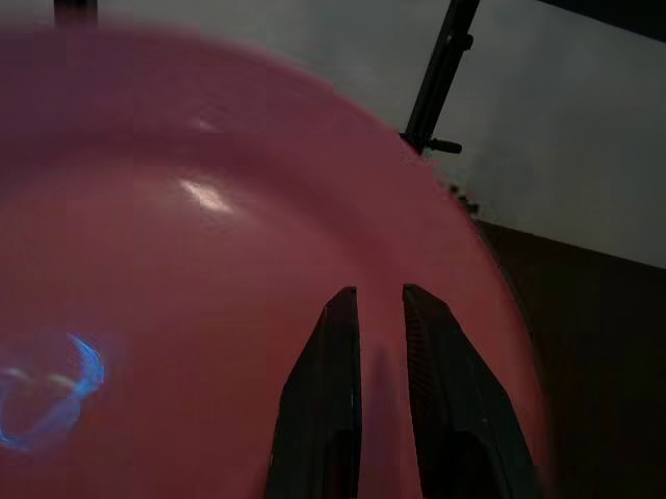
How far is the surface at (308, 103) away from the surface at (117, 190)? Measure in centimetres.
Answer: 7.6
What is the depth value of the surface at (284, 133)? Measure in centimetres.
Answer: 14.4
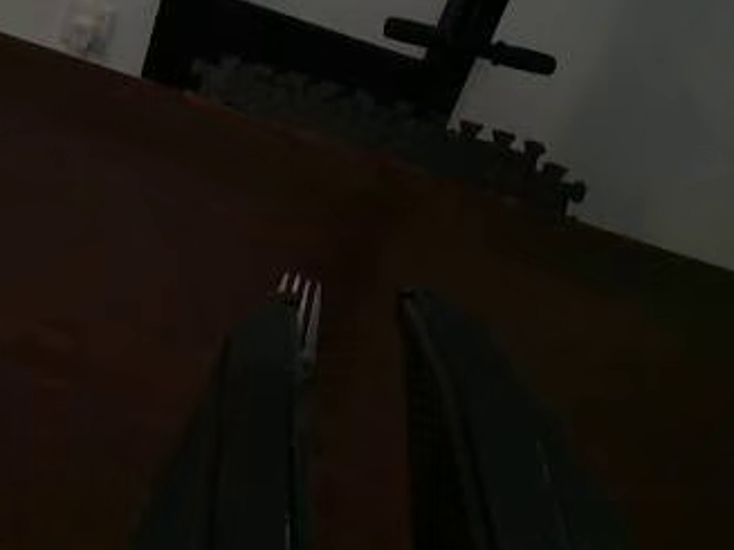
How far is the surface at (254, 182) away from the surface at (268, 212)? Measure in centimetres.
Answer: 2.7
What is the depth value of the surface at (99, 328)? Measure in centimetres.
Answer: 33.1
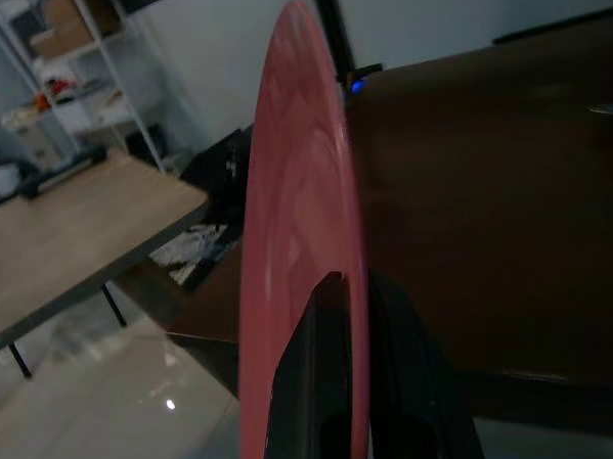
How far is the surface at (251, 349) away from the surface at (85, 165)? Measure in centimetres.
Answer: 81.4
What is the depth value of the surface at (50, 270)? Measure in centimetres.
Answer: 47.5
